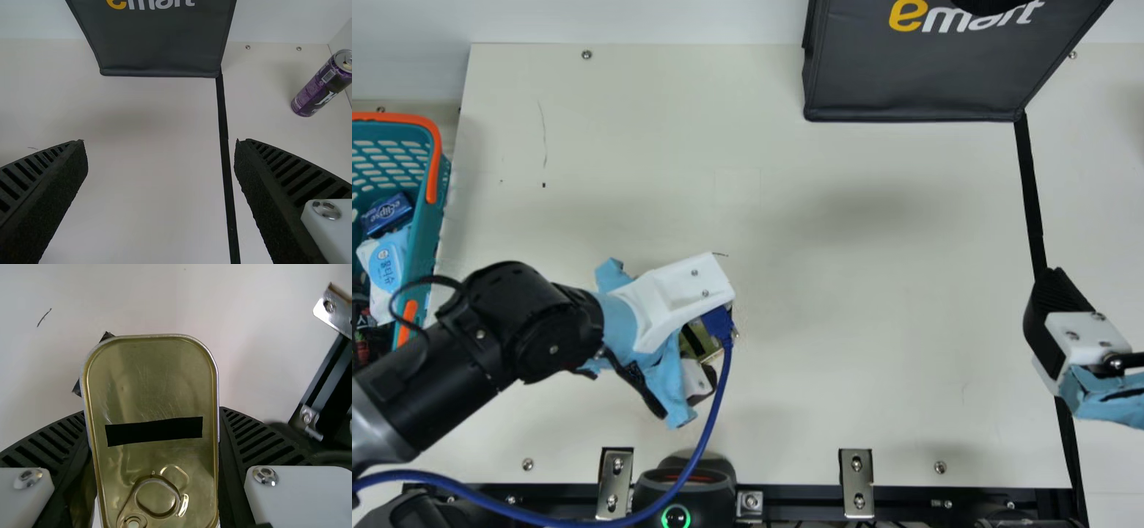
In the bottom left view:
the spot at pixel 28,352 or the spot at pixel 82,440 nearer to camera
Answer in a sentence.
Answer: Between the spot at pixel 28,352 and the spot at pixel 82,440, the one closer to the camera is the spot at pixel 82,440.
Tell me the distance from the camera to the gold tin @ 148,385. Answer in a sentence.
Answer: The z-distance from the camera to the gold tin @ 148,385 is 9.4 centimetres.
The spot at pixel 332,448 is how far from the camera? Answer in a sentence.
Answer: Seen from the camera, the spot at pixel 332,448 lies at a depth of 25.1 centimetres.
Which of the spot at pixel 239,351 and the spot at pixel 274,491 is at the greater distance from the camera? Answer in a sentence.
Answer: Between the spot at pixel 239,351 and the spot at pixel 274,491, the one lying at greater depth is the spot at pixel 239,351.
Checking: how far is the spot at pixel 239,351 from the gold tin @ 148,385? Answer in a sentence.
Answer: In the real scene, the spot at pixel 239,351 and the gold tin @ 148,385 are separated by 16.1 centimetres, point to point.
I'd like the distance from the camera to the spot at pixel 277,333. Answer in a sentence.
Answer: From the lens, the spot at pixel 277,333 is about 23.1 centimetres away.
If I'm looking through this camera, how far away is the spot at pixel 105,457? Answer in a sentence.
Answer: The spot at pixel 105,457 has a depth from the camera of 9.5 centimetres.
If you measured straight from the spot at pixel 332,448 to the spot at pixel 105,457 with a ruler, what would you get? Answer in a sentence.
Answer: A straight line from the spot at pixel 332,448 to the spot at pixel 105,457 would be 27.0 centimetres long.
